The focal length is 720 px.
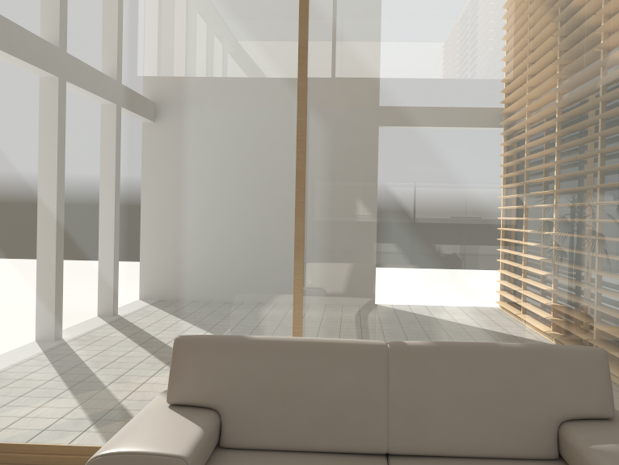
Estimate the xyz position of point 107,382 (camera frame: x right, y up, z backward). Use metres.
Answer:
(-1.07, -0.80, -3.83)

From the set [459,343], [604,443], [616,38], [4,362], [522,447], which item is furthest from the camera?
[4,362]

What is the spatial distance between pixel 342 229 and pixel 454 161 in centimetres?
67

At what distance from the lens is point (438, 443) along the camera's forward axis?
9.08 ft

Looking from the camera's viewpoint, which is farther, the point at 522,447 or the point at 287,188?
the point at 287,188

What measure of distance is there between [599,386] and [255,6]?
8.08ft

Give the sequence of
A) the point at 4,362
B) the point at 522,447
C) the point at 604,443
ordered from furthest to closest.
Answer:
the point at 4,362 > the point at 522,447 > the point at 604,443

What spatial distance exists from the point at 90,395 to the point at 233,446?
4.41 ft

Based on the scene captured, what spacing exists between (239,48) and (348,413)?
1.98 m

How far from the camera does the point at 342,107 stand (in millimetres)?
3698

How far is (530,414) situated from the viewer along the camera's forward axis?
2780 mm

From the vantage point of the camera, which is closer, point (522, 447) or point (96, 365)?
point (522, 447)

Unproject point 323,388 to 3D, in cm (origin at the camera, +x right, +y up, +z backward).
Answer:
(6, -62, -285)

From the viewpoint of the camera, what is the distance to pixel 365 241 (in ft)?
12.2

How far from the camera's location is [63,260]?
3.83 m

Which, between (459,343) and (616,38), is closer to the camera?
(459,343)

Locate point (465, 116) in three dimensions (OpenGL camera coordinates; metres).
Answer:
(0.80, 0.59, -3.66)

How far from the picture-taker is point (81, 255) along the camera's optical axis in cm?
382

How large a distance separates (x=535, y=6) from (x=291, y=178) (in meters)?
1.52

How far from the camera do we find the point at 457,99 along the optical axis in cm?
366

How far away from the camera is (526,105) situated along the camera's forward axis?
364cm

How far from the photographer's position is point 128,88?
12.4ft

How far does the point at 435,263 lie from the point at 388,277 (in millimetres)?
256
